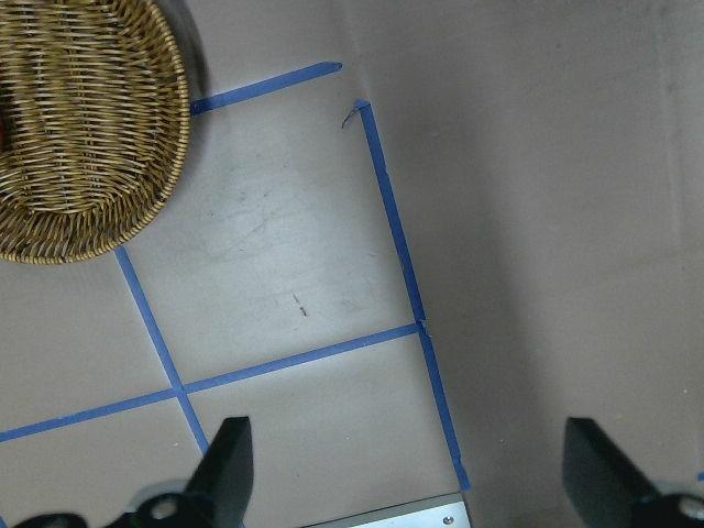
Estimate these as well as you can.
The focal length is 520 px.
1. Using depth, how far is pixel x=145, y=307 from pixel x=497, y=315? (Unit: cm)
Roughly 32.4 centimeters in a straight line.
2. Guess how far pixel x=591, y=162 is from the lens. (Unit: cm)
43.6 centimeters from the camera.
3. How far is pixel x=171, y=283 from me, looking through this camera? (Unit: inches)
It's 18.2 inches away.
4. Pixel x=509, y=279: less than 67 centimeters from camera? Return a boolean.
True
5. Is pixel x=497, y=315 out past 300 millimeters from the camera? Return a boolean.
True
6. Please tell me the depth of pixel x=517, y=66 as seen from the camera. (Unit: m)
0.410 meters or so.
